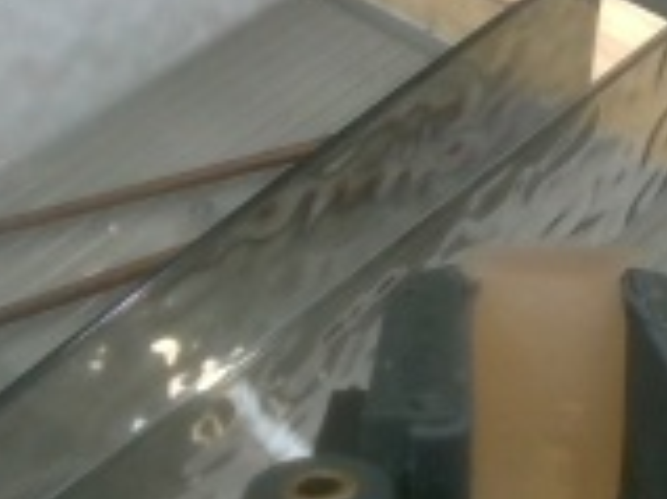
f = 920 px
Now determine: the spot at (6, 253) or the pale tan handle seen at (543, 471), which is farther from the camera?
the spot at (6, 253)
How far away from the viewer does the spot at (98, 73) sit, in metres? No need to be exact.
roughly 0.37 metres
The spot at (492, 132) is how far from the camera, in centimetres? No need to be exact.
roughly 28 centimetres
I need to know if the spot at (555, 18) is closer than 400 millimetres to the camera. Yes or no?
yes
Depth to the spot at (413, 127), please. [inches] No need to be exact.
roughly 10 inches
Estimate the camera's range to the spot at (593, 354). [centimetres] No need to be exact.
roughly 8 centimetres
